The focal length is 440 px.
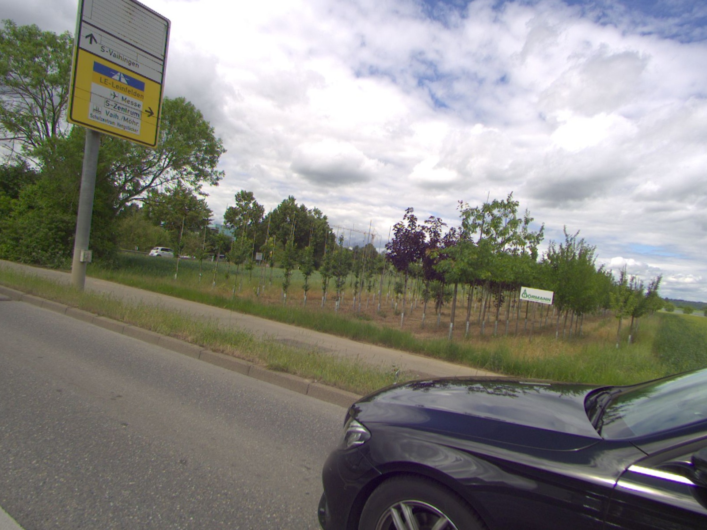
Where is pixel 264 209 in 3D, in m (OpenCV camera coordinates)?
(-12.31, -7.45, 61.71)

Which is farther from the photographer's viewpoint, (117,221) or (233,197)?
(233,197)

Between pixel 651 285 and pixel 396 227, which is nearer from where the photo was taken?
pixel 396 227

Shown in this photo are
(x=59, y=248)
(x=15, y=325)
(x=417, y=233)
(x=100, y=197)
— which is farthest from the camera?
(x=100, y=197)

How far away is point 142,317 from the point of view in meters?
8.04

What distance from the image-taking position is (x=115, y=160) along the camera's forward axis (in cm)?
2323

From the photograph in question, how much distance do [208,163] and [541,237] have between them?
75.3ft

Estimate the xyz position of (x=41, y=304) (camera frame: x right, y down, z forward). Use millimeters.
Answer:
(-6352, 781, 9195)

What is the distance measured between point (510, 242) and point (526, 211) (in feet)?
16.2

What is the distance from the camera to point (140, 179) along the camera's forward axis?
2923 cm

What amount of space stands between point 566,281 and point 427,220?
698cm

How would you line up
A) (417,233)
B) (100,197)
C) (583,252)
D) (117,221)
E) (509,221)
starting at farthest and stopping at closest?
(117,221) → (100,197) → (509,221) → (583,252) → (417,233)

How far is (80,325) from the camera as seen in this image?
7819mm

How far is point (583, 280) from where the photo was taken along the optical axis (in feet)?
65.4

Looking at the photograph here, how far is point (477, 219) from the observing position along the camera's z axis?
16.5 m

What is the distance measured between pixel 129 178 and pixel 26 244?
812cm

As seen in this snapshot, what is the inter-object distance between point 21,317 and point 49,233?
19.3 m

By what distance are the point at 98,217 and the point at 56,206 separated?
113 inches

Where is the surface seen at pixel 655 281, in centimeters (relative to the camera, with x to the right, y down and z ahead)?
(1578, 83, 2202)

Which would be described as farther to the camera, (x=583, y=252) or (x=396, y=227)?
(x=583, y=252)

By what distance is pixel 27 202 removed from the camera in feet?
87.2

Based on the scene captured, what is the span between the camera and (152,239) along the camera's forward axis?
7845 cm

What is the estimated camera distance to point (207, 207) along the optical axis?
5326 cm
